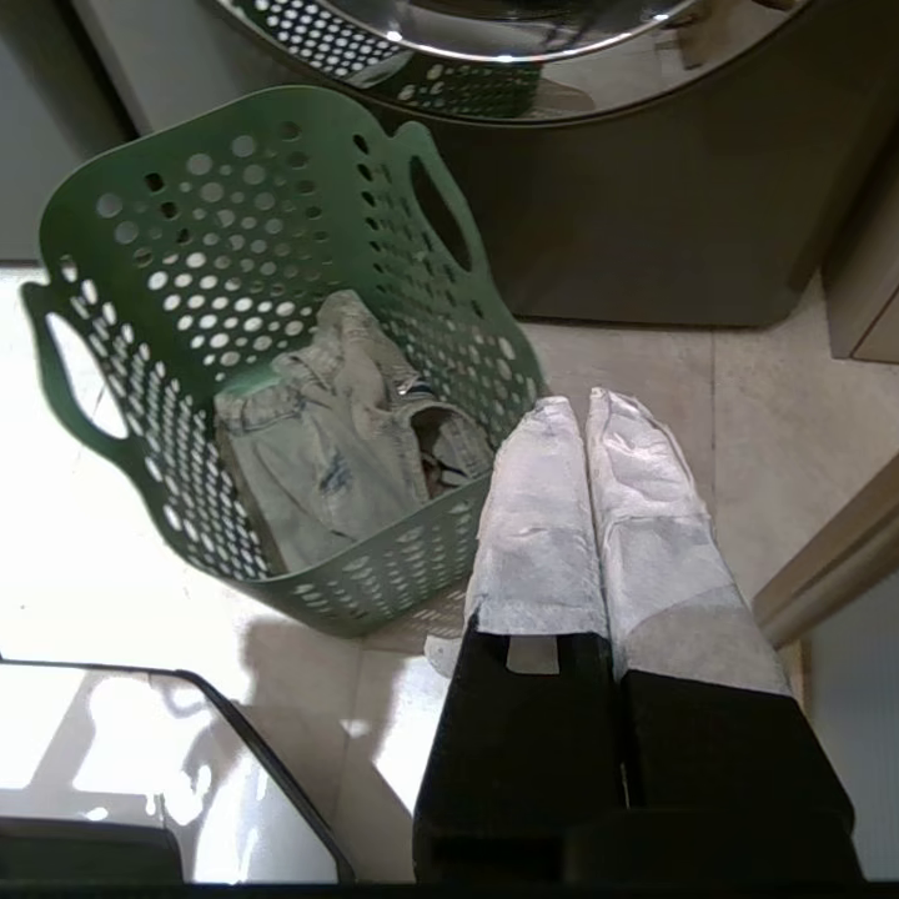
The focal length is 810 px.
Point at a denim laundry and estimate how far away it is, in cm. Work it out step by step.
Position in the image: (342, 438)
Opposite edges: (237, 479), (421, 376)
Size in the image = √((421 − 237)² + (479 − 376)²) = 211 px
Physical size ≈ 21.2 cm
Distance = focal length × physical size / size in the image = 810 × 21.2 / 211 = 81.4 cm
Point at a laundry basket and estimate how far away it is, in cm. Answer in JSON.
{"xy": [254, 210], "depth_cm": 72.8}
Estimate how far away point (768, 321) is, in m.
0.89
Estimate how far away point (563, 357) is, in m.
0.91
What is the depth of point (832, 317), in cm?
91.6
